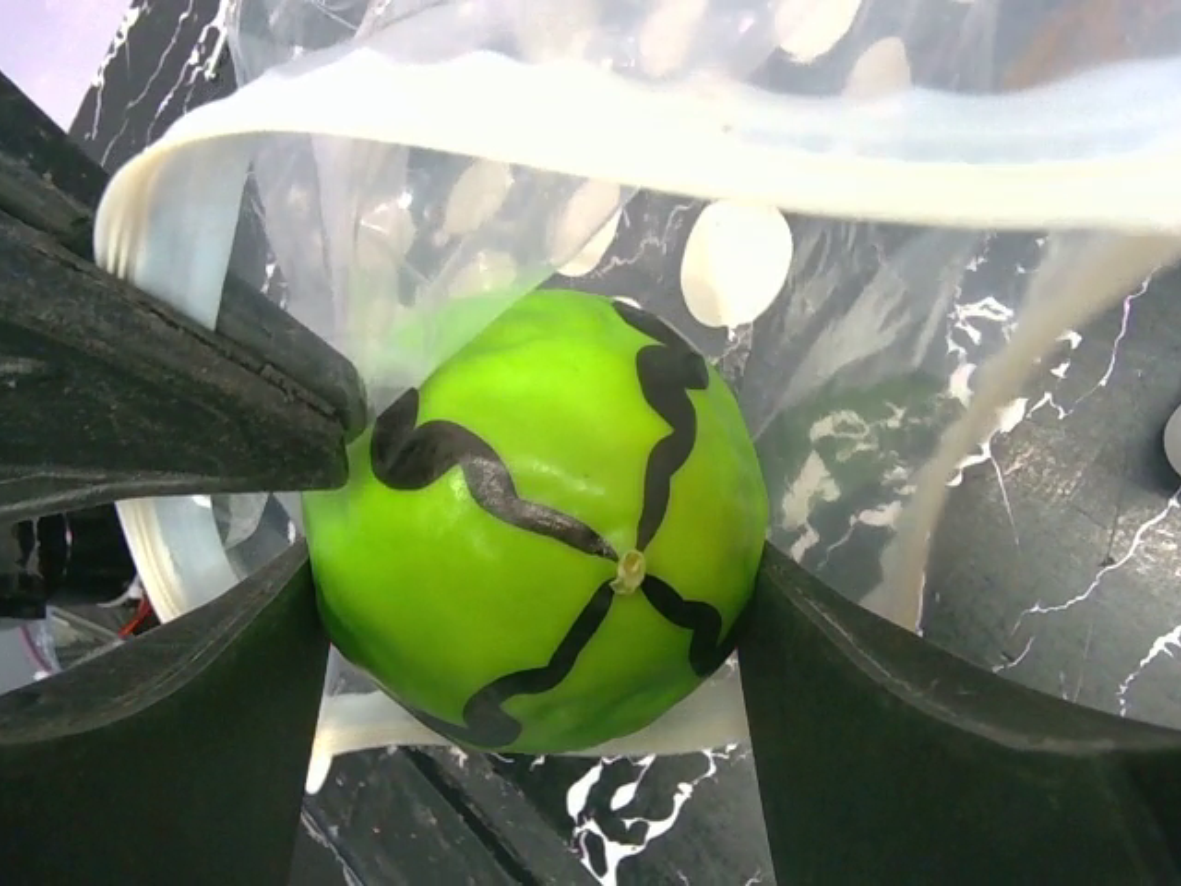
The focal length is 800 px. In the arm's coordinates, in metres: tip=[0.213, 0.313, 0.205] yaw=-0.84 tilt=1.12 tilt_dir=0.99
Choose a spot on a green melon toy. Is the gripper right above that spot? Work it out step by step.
Green melon toy: at (543, 525)
Where the gripper would land: (537, 553)
Error right in the picture: about 0.022 m
Error up in the picture: about 0.000 m
Picture right, in the arm's axes = (cos(yaw), sin(yaw)) = (cos(-0.84), sin(-0.84)) = (0.667, -0.745)
Picture up, in the arm's axes = (-sin(yaw), cos(yaw)) = (0.745, 0.667)
Move = error right * picture right + error up * picture up = 0.022 * (0.667, -0.745) + 0.000 * (0.745, 0.667) = (0.015, -0.016) m
New position = tip + move = (0.213, 0.313) + (0.015, -0.016) = (0.228, 0.297) m
Distance to move = sqrt(0.015^2 + (-0.016)^2) = 0.022 m
Lined up (within 0.02 m)? 0.022 >= 0.02, so no
